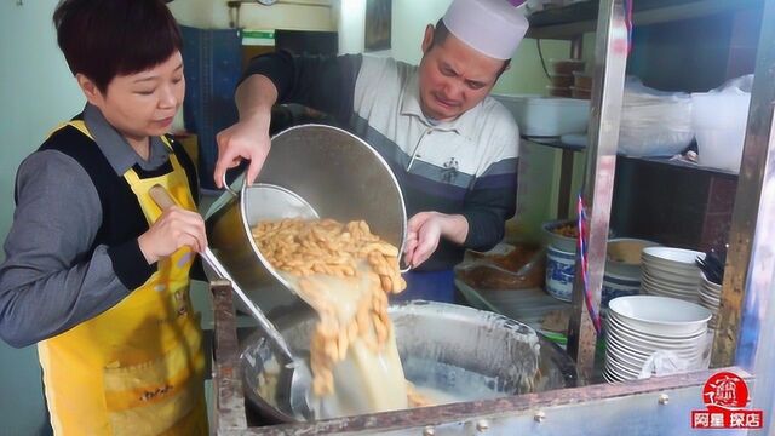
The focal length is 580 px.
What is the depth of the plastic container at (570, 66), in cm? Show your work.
Edge pixels: (551, 66), (584, 66)
Real span ≈ 12.1 cm
Apparent span = 584 − 551 = 33 px
Distance from the camera = focal length × real span / apparent span = 580 × 12.1 / 33 = 212.7 cm
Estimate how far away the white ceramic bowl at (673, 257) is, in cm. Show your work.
Edge pixels: (642, 249), (704, 255)
Real span ≈ 13.9 cm
Apparent span = √((704 − 642)² + (255 − 249)²) = 62 px
Distance from the camera = focal length × real span / apparent span = 580 × 13.9 / 62 = 130.0 cm
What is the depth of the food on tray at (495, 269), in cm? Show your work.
Edge pixels: (456, 270), (545, 266)
Real span ≈ 34.6 cm
Apparent span = √((545 − 456)² + (270 − 266)²) = 89 px
Distance from the camera = focal length × real span / apparent span = 580 × 34.6 / 89 = 225.5 cm
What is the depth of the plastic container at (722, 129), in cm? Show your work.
Edge pixels: (748, 74), (735, 173)
Real span ≈ 21.0 cm
Apparent span = √((748 − 735)² + (173 − 74)²) = 100 px
Distance from the camera = focal length × real span / apparent span = 580 × 21.0 / 100 = 121.8 cm
